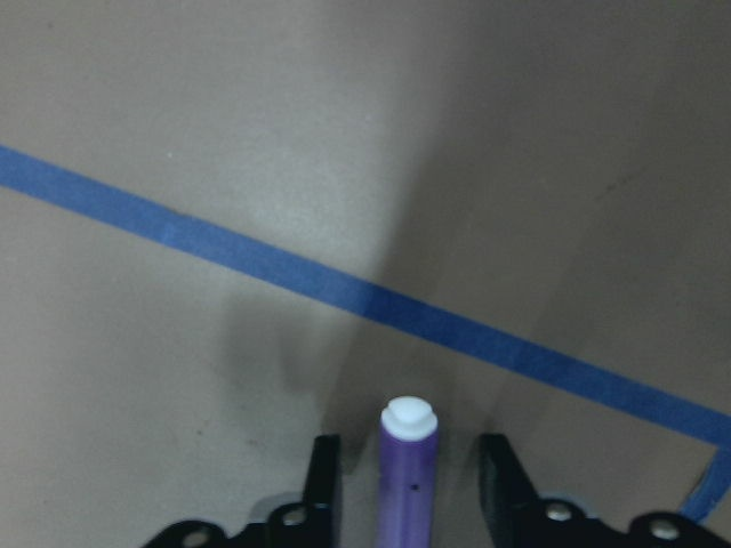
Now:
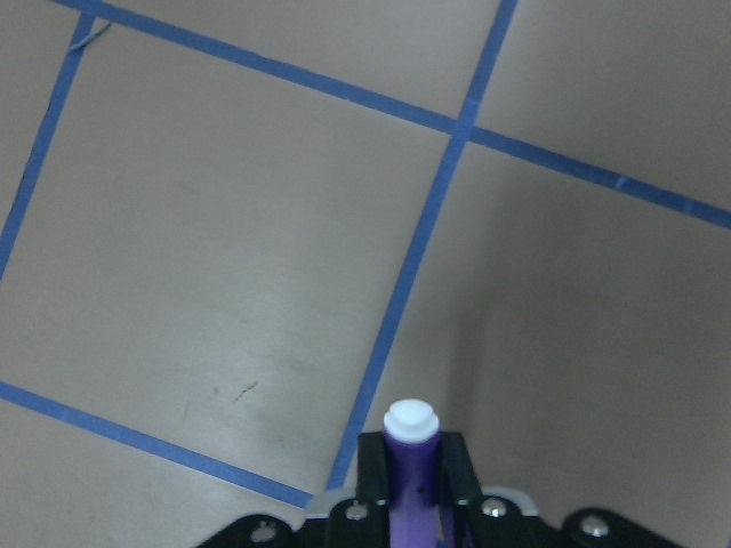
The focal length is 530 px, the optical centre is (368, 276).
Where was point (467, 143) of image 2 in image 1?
out of view
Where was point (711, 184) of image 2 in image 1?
out of view
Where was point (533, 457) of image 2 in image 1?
out of view
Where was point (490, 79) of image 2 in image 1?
out of view
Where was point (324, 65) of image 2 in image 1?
out of view
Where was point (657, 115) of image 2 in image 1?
out of view
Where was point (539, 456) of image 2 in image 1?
out of view
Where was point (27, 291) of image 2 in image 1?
out of view
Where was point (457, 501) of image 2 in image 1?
on the gripper
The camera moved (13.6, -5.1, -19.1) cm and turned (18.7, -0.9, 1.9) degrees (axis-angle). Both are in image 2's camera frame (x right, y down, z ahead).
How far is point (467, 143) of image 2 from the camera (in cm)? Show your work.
In image 1: out of view, so can't triangulate
Estimated depth ≈ 31.9 cm
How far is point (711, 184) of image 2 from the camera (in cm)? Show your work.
In image 1: out of view, so can't triangulate
Estimated depth ≈ 31.5 cm
